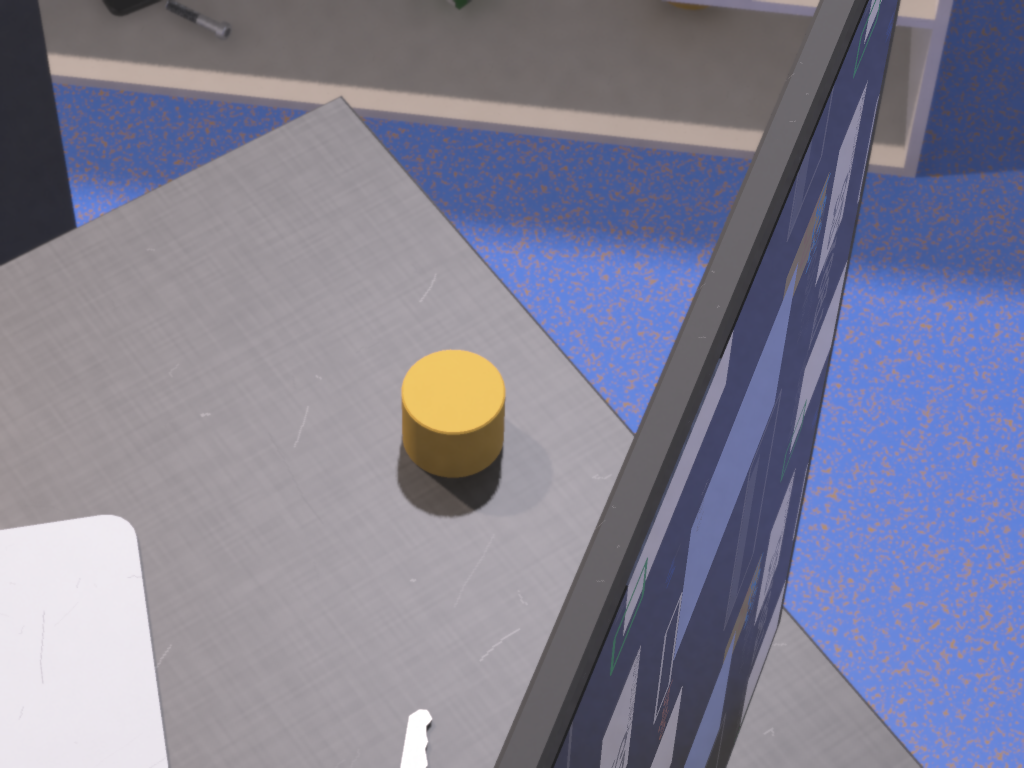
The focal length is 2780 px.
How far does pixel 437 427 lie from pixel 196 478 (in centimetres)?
9.5

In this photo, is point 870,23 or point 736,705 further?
point 736,705

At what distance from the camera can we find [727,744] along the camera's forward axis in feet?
2.77

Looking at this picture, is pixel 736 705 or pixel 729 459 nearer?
pixel 729 459

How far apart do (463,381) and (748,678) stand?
225 millimetres

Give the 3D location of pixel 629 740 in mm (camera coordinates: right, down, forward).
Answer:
(25, 75, 589)

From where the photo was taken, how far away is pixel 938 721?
1.98 meters

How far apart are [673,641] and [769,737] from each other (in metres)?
0.38

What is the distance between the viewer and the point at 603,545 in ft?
1.66

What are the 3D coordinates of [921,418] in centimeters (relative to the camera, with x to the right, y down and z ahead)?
(31.4, 2.6, 213.6)

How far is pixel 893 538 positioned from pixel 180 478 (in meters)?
1.11

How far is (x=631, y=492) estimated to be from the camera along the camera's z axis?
1.680 feet

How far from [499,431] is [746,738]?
0.487 ft

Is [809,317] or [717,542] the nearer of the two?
[717,542]

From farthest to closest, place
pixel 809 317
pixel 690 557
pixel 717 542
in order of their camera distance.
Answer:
pixel 809 317
pixel 717 542
pixel 690 557

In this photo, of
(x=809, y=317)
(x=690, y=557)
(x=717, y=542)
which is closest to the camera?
(x=690, y=557)

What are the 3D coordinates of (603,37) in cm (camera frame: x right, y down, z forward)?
(7.7, -29.2, 234.4)

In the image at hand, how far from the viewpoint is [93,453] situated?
104.3 cm

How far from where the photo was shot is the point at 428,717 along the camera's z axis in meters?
0.98

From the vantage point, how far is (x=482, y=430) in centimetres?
102.0

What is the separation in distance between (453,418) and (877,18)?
1.375 ft

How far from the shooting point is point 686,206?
2.25m

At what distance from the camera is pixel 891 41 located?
26.63 inches
